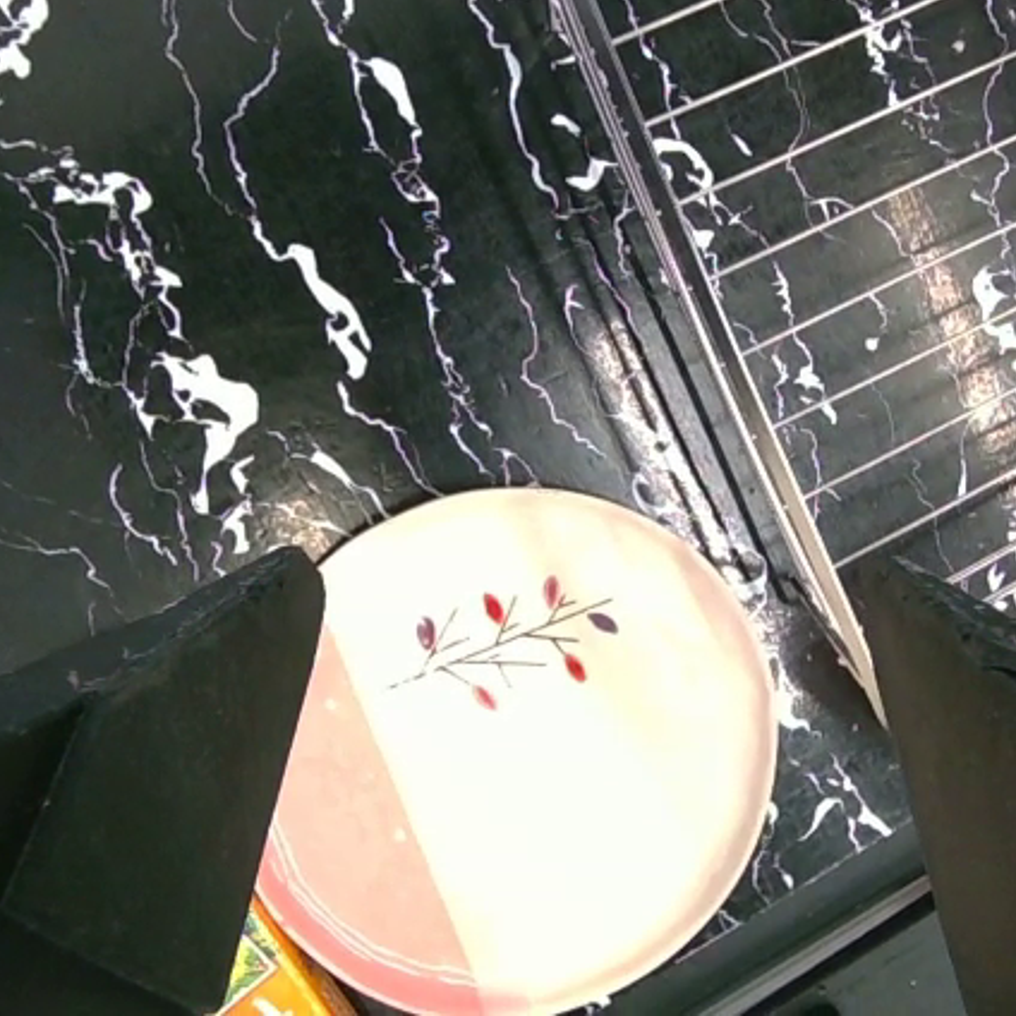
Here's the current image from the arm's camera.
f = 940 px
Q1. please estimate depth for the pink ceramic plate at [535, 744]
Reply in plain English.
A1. From where the picture was taken, the pink ceramic plate at [535, 744] is about 0.361 m away.

